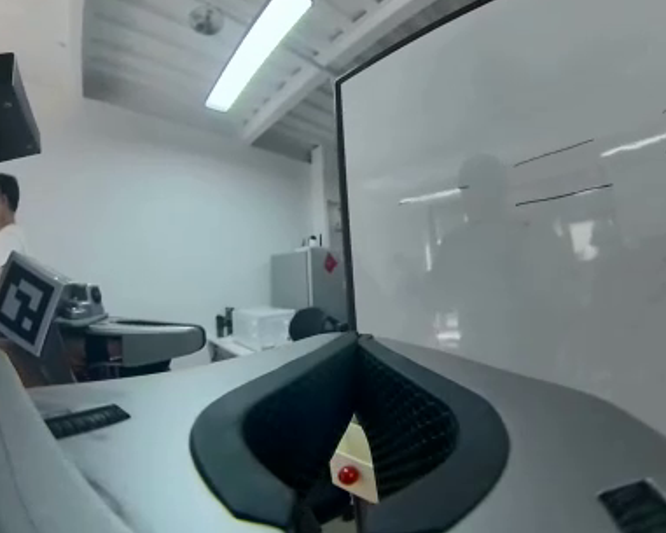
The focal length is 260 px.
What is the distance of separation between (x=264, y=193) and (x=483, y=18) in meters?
2.902

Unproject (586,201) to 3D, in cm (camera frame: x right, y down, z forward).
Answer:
(33.5, -6.6, 25.3)

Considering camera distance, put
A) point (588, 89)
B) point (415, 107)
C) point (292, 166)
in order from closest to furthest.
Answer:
1. point (588, 89)
2. point (415, 107)
3. point (292, 166)

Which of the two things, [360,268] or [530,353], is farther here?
[360,268]

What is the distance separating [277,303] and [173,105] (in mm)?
2340

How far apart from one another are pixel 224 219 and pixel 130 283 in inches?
42.99

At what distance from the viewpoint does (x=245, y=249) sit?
9.251 feet

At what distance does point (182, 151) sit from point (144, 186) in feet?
1.755

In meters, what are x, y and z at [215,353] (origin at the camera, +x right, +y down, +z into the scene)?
(-1.099, 0.852, 2.485)

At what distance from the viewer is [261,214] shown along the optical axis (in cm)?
294.6

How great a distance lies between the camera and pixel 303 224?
3314 millimetres

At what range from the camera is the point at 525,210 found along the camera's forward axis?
31.3 centimetres

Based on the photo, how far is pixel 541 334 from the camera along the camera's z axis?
308 millimetres

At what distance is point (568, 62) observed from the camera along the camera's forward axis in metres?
0.227

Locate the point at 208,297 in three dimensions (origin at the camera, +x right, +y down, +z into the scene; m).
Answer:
(-1.199, 0.336, 2.549)

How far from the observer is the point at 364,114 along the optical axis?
0.513 metres

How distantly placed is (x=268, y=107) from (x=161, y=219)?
4.936 feet

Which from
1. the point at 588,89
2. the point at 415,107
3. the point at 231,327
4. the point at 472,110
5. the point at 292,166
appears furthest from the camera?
the point at 292,166

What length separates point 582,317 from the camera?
26.8 centimetres

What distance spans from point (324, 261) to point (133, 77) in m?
2.528

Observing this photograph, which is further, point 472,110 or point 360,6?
point 360,6

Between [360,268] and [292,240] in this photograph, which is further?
[292,240]

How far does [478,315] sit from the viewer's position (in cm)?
37.1
